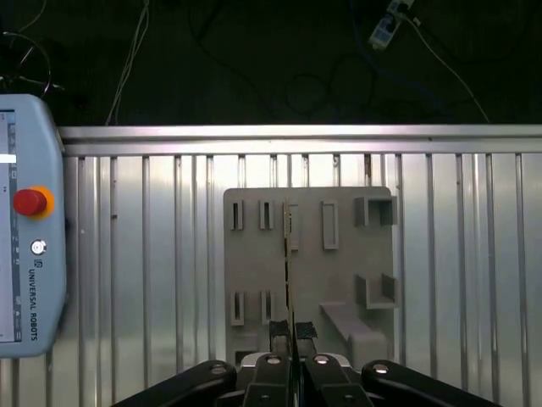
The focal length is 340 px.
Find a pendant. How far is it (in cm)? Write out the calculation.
Position in the image: (30, 230)
Endpoints: (33, 96), (33, 356)
Size in pixels = 356 − 96 = 260 px
Actual size ≈ 29.4 cm
Distance from the camera = focal length × actual size / size in pixels = 340 × 29.4 / 260 = 38.4 cm
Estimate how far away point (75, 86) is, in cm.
124.1
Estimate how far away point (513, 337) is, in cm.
42.4
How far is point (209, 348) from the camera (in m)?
0.413
